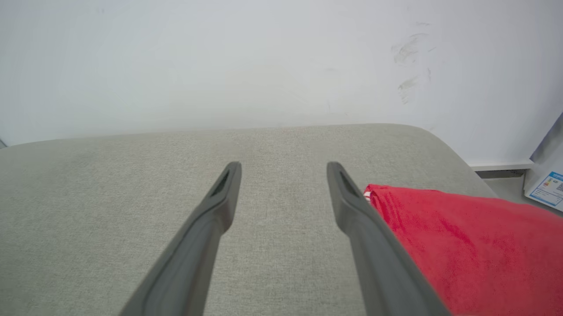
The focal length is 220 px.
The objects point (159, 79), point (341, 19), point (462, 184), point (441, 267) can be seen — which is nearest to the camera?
point (441, 267)

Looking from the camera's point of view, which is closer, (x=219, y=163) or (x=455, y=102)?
(x=219, y=163)

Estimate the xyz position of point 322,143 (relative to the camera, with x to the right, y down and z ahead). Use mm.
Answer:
(78, -22, 400)

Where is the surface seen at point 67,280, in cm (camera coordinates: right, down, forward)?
(-23.1, 13.7, 21.9)

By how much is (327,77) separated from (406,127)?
0.777 ft

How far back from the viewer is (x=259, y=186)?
313 millimetres

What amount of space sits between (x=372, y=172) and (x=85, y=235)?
1.318ft

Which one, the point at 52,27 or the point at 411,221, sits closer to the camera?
the point at 411,221

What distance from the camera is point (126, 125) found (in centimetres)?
67.9

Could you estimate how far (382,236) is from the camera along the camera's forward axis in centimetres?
6.9

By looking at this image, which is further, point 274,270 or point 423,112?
point 423,112

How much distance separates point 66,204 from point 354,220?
41.9 centimetres

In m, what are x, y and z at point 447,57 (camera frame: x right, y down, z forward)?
(0.427, -0.250, 0.532)

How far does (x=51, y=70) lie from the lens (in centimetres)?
58.0

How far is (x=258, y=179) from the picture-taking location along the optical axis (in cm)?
32.4

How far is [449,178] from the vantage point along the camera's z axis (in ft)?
1.046

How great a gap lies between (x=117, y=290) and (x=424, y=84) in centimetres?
74.5

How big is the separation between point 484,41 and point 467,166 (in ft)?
1.272

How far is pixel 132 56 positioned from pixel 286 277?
0.649m

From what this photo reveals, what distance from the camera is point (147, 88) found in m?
0.606

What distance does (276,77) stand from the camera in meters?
0.577

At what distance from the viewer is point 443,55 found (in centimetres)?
53.0

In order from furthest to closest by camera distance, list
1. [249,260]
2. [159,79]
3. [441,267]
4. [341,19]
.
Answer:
[159,79] → [341,19] → [249,260] → [441,267]
